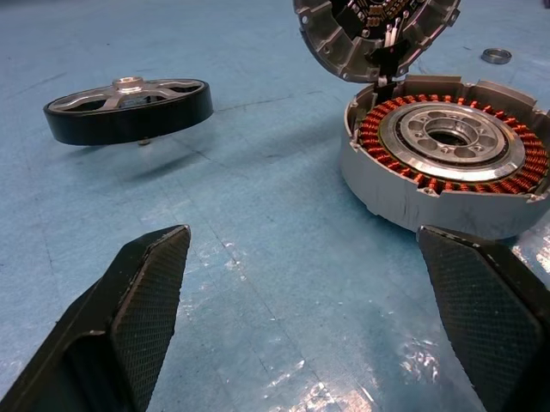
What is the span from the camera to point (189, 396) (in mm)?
105

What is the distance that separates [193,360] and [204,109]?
119 mm

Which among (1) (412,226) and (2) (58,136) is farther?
(2) (58,136)

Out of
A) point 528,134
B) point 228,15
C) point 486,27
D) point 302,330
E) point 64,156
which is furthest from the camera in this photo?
point 228,15

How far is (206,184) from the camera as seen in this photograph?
17.3cm

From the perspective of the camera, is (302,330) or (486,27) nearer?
(302,330)

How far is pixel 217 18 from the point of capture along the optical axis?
35.3 cm

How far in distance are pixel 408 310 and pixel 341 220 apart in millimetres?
48

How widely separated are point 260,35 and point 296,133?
0.539 feet

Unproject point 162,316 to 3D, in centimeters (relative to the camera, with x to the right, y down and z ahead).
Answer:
(-2.7, 2.6, 8.1)

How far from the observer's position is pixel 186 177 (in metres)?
0.18

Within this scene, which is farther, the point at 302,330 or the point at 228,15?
the point at 228,15

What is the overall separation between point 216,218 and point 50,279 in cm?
7.2

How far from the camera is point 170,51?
294 mm

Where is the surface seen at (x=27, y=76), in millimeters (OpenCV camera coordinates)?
(-199, -106, 269)

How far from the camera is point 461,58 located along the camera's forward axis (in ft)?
0.88

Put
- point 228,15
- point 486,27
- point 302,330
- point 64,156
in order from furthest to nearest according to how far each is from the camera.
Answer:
1. point 228,15
2. point 486,27
3. point 64,156
4. point 302,330

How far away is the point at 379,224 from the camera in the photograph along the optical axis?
0.15 meters

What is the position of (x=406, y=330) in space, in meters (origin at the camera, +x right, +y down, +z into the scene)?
(0.047, 0.043, 0.117)

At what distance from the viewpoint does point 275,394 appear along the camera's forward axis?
105 mm

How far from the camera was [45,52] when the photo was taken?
0.30m

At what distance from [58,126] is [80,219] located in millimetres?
44
